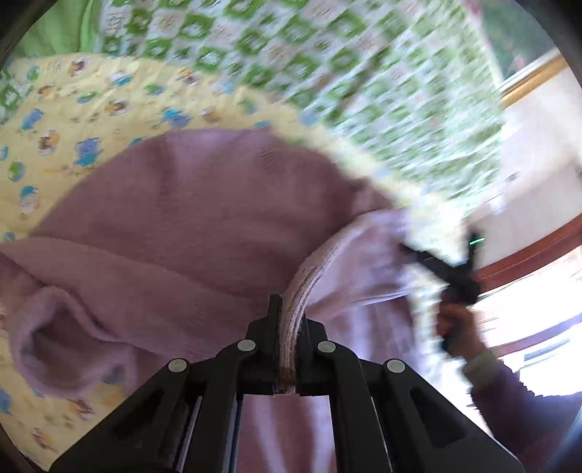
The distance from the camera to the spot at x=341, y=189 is 23.0 cm.
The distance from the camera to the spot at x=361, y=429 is 4.1 cm.
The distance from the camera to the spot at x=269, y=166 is 21.2 cm.
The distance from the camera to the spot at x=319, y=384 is 6.6 cm.
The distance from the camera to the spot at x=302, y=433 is 13.7 cm.
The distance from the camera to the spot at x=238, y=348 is 8.0 cm.
